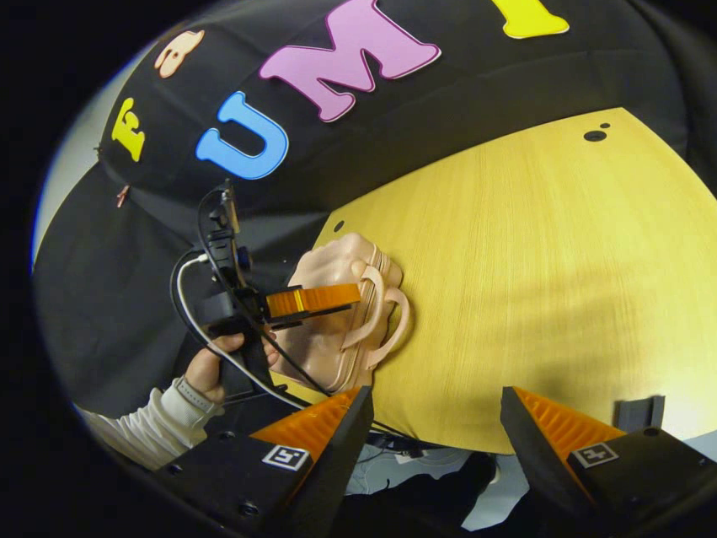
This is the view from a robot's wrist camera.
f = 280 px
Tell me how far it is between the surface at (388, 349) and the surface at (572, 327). 28 cm
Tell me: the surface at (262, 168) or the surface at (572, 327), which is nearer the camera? the surface at (572, 327)
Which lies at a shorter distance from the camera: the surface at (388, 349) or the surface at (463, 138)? the surface at (388, 349)
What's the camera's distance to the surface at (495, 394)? 29 cm
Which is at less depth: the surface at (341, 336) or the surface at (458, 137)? the surface at (341, 336)
